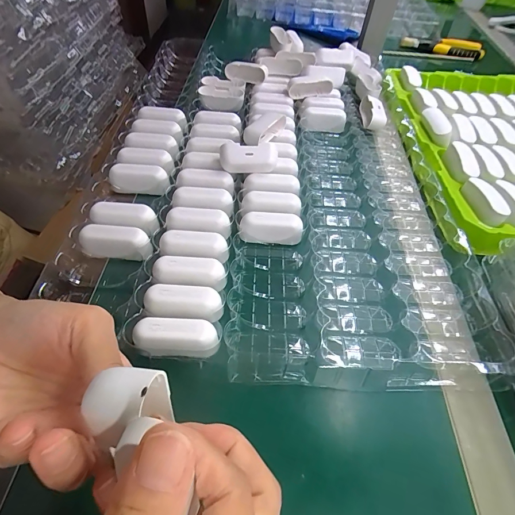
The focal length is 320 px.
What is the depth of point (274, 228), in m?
0.319
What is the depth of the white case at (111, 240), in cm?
30.5
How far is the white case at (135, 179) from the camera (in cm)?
36.0
